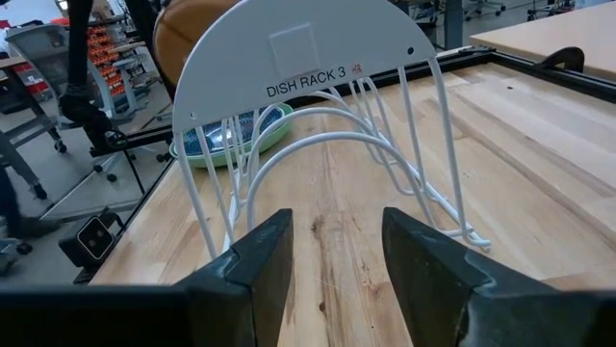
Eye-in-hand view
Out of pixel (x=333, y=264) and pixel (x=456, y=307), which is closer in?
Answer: Pixel (x=456, y=307)
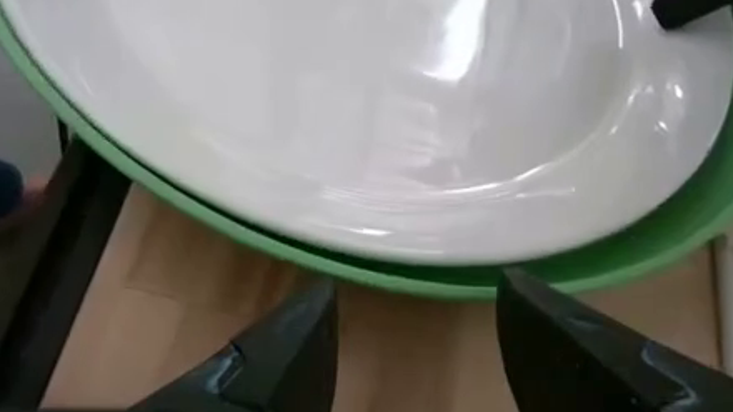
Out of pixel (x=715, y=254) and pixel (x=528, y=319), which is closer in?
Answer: Pixel (x=528, y=319)
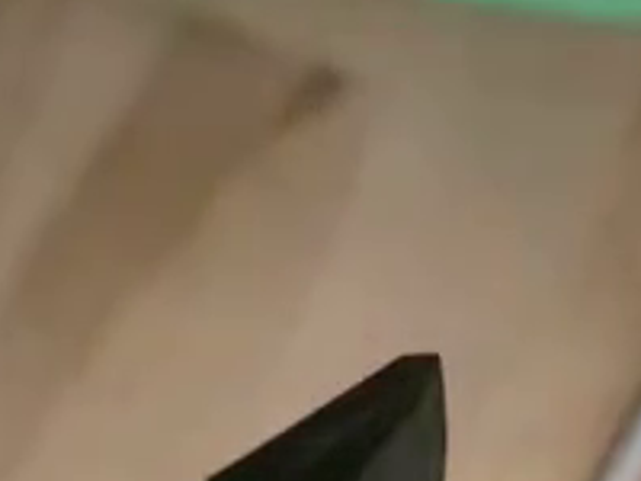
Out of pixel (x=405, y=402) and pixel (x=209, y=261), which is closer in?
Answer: Pixel (x=405, y=402)
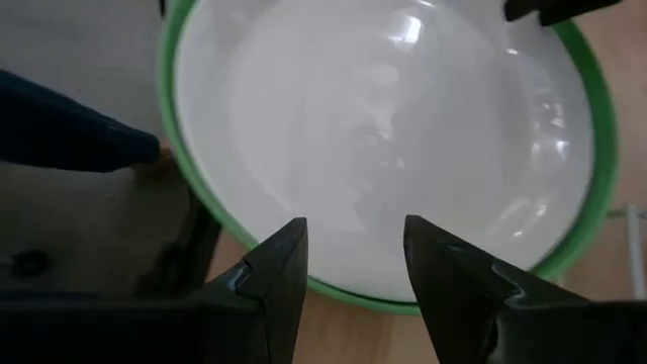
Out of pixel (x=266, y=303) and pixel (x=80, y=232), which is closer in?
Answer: Pixel (x=266, y=303)
